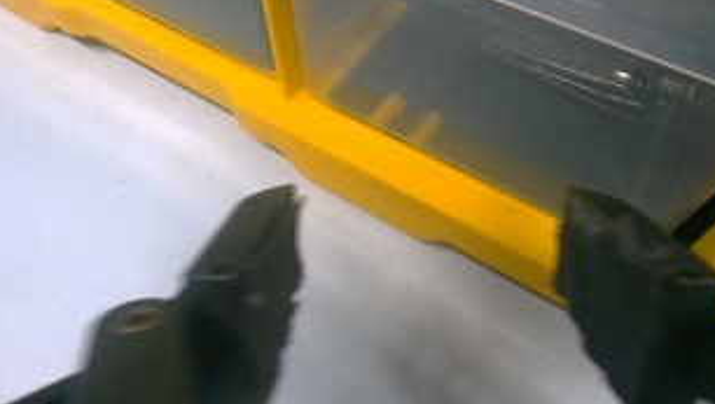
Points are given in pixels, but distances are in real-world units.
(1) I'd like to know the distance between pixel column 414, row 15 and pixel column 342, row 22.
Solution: 0.024 metres.
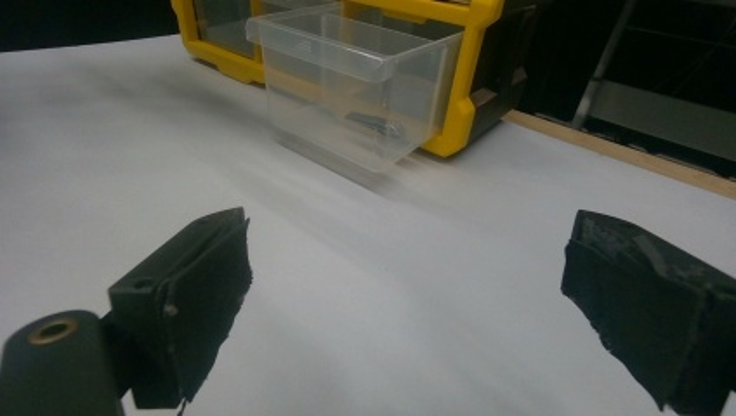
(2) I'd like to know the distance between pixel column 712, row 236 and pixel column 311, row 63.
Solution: 0.311 metres.
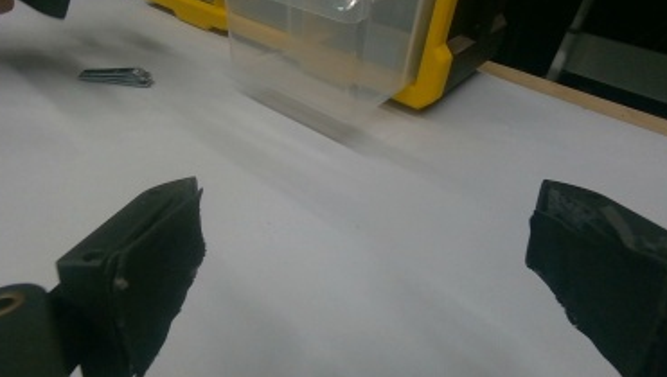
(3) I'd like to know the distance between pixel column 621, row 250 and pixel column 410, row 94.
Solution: 0.249 metres.
